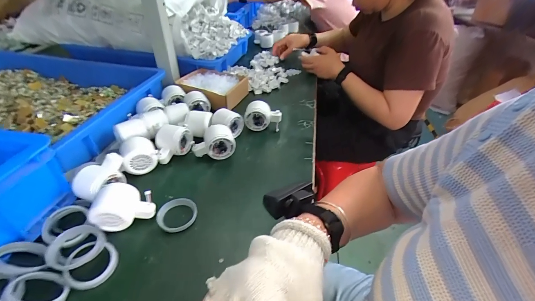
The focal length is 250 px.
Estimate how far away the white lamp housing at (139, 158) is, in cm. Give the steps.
Endpoints: (119, 151), (157, 151)
Physical span ≈ 7.3 cm
Span in the image = 157 − 119 = 38 px
Depth = focal length × physical span / span in the image = 250 × 7.3 / 38 = 48.0 cm
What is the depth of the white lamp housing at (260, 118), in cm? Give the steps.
Endpoints: (244, 116), (281, 116)
Physical span ≈ 9.0 cm
Span in the image = 281 − 244 = 37 px
Depth = focal length × physical span / span in the image = 250 × 9.0 / 37 = 60.8 cm
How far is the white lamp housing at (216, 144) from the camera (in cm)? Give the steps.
Endpoints: (191, 148), (235, 148)
Physical span ≈ 9.1 cm
Span in the image = 235 − 191 = 44 px
Depth = focal length × physical span / span in the image = 250 × 9.1 / 44 = 51.7 cm
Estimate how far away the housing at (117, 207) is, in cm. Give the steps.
Endpoints: (88, 210), (156, 210)
Physical span ≈ 10.3 cm
Span in the image = 156 − 88 = 68 px
Depth = focal length × physical span / span in the image = 250 × 10.3 / 68 = 37.9 cm
